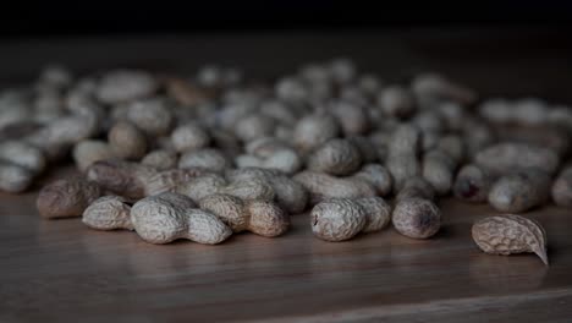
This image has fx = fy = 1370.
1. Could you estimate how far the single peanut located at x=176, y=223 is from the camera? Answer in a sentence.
Along the camera's viewing axis, the single peanut located at x=176, y=223 is 18.4 in out.
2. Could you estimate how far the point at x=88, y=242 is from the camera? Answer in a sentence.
Along the camera's viewing axis, the point at x=88, y=242 is 18.7 in out.
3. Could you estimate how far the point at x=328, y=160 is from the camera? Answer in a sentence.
Along the camera's viewing axis, the point at x=328, y=160 is 20.7 in out.
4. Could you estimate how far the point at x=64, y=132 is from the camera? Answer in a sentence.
Along the camera's viewing axis, the point at x=64, y=132 is 22.2 in out.
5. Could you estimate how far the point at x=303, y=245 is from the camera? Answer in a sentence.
Along the camera's viewing axis, the point at x=303, y=245 is 18.7 in out.
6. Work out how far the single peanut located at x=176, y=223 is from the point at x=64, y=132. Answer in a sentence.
A string stretched from the single peanut located at x=176, y=223 to the point at x=64, y=132 would measure 4.5 in.
